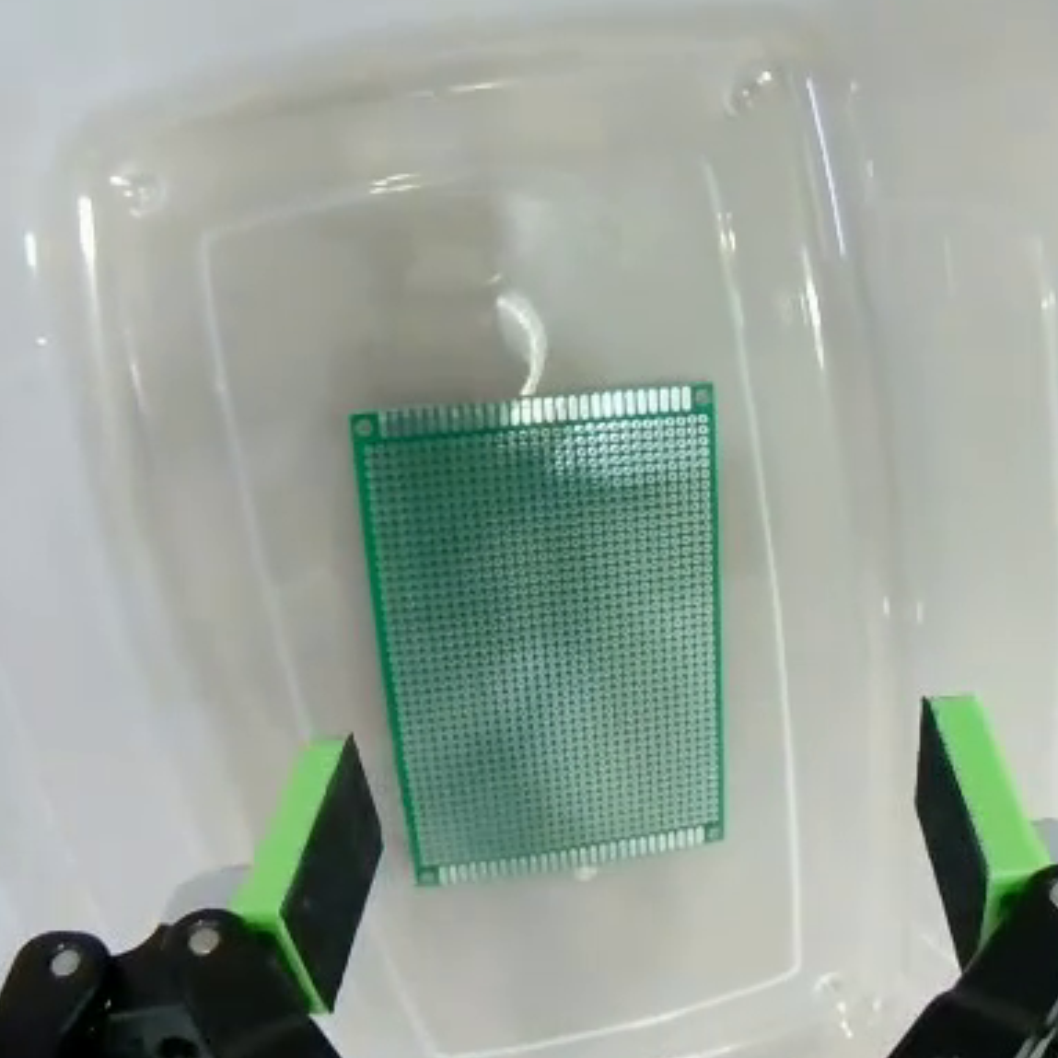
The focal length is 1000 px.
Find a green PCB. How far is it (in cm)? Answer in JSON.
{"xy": [537, 526], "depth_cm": 22.4}
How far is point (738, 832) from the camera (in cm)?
25.5
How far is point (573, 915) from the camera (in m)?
0.251
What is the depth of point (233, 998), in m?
0.090
